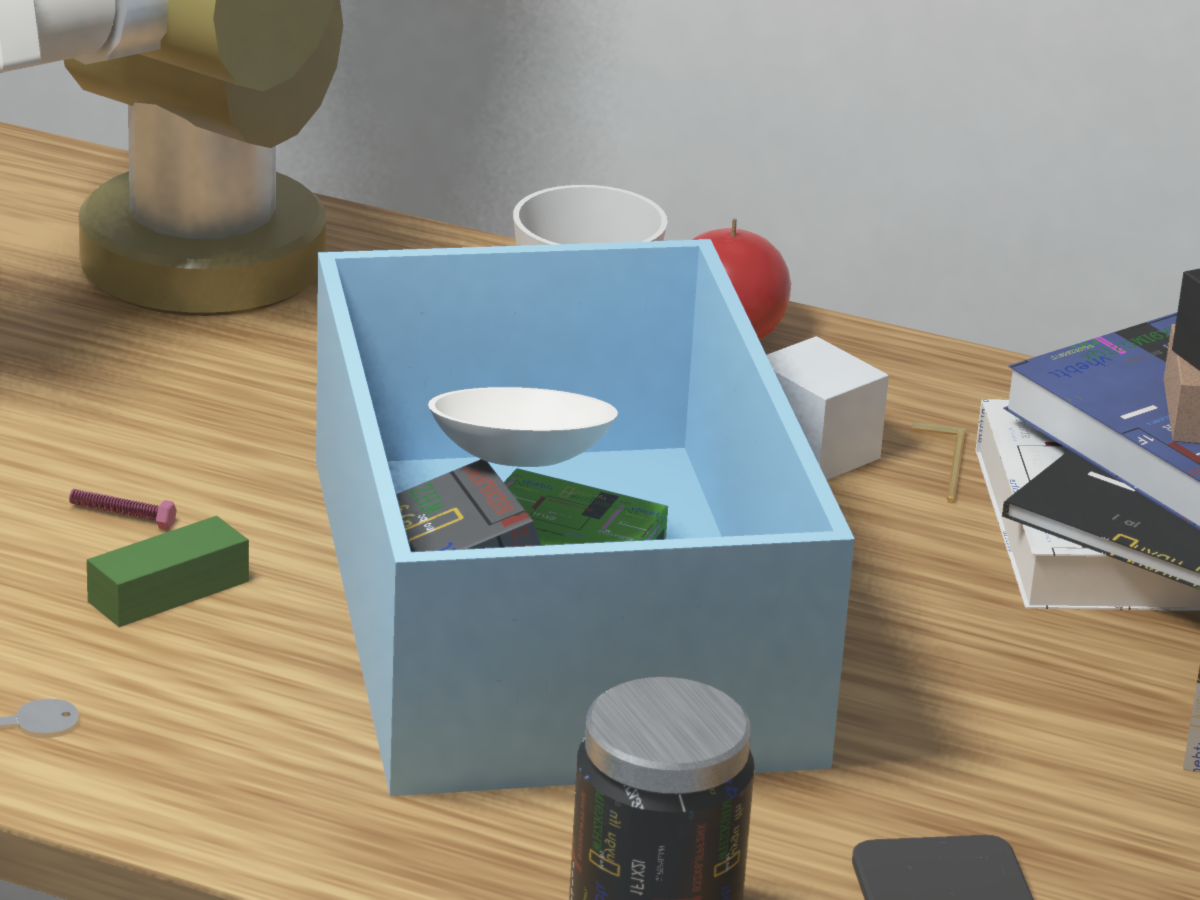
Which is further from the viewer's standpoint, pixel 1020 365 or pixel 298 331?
pixel 298 331

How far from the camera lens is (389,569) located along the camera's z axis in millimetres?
1451

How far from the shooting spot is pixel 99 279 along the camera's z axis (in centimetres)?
189.3

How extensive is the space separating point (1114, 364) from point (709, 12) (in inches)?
20.46

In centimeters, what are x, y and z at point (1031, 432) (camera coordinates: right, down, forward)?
(22.3, -0.9, 174.5)

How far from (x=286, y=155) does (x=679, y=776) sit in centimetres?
107.9

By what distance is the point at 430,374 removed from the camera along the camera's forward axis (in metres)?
1.722

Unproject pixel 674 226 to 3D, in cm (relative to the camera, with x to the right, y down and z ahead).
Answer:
(4.9, -14.8, 223.9)

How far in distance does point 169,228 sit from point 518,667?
0.516 m

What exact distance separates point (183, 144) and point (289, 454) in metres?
0.213

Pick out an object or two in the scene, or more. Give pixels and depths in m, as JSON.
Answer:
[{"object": "hex key", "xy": [956, 455], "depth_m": 1.777}, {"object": "block", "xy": [834, 403], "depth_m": 1.732}]

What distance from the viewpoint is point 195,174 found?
6.126ft

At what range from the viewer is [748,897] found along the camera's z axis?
1.435 metres

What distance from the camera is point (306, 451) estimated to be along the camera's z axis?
1.753 metres

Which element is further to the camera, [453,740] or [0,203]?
[0,203]

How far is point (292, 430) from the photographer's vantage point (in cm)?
177.2

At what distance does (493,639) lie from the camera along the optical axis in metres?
1.456

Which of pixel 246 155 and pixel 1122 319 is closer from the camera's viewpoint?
pixel 246 155
